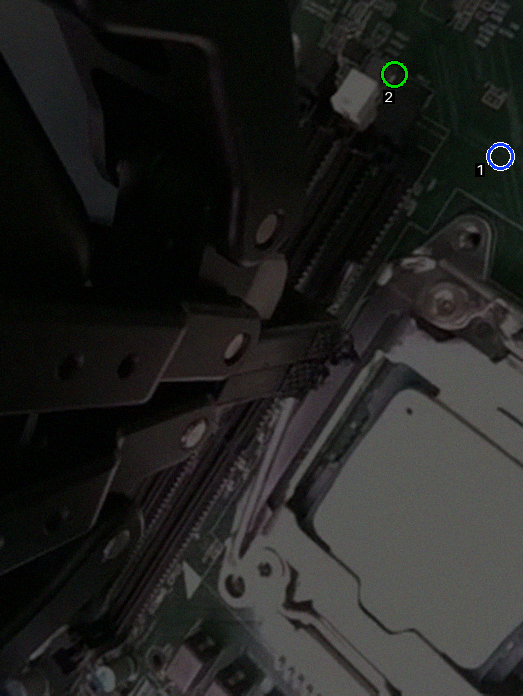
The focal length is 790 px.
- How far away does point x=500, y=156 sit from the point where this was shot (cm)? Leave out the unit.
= 15.1
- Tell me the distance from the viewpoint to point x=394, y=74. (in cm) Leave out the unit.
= 16.0
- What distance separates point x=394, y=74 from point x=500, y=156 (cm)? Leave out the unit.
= 2.9
